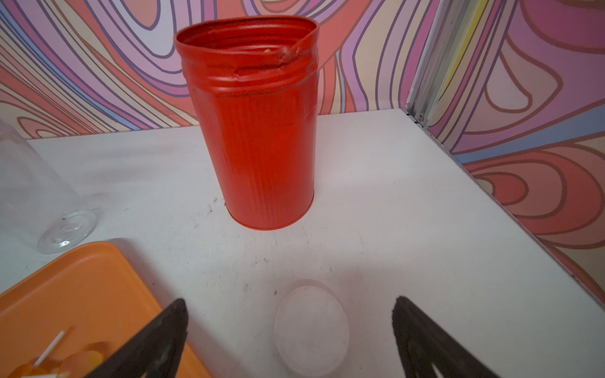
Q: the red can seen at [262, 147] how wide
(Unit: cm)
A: approx. 9.2 centimeters
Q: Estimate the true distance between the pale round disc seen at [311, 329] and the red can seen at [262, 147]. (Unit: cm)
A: approx. 12.7 centimeters
